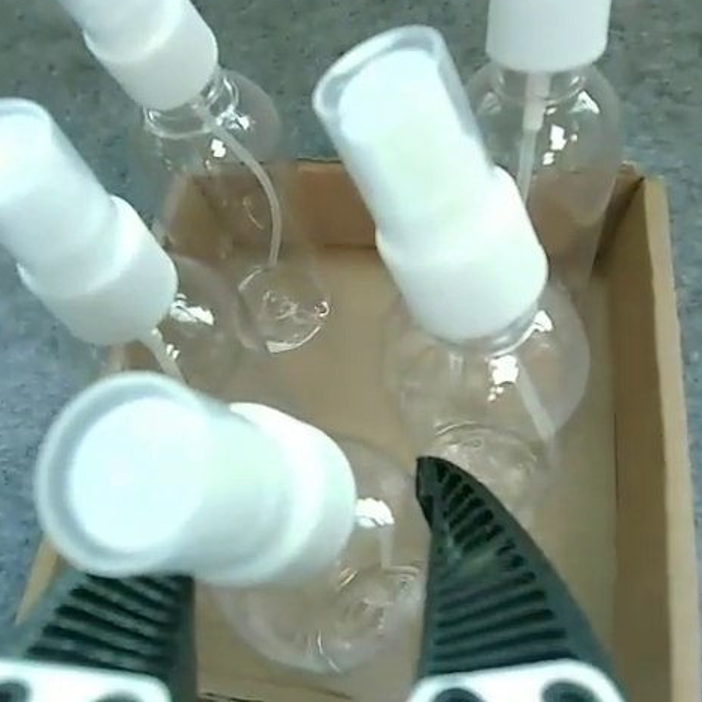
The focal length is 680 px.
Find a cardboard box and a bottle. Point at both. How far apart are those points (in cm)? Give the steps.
Cardboard box: pixel (616, 528), depth ≈ 19.2 cm
Bottle: pixel (211, 128), depth ≈ 15.5 cm
Difference across the image ≈ 14.7 cm
Depth difference = 19.2 - 15.5 = 3.7 cm
Distance = √(difference across the image² + depth difference²) = √(14.7² + 3.7²) = 15.2 cm
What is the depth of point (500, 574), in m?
0.09
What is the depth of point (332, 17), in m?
0.32
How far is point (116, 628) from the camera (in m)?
0.08
